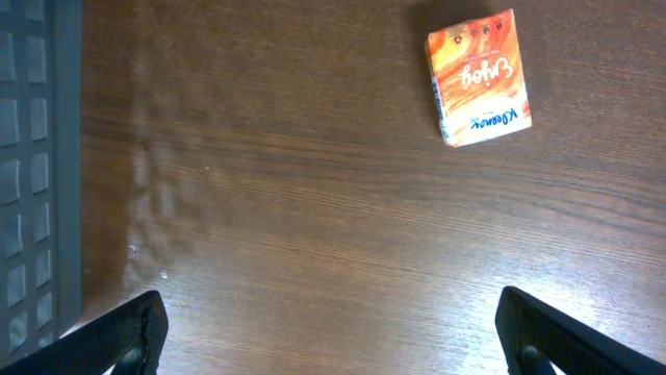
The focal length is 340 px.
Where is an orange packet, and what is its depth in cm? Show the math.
Location: (472, 51)
Endpoints: (468, 20), (488, 139)
Size in the image = sqrt((488 - 468)^2 + (139 - 20)^2) = 121 px
Physical size: about 7.5 cm
Distance from the camera = focal length * physical size / size in the image = 340 * 7.5 / 121 = 21.1 cm
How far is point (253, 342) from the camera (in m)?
0.310
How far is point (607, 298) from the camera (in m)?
0.274
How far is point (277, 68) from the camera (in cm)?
24.9
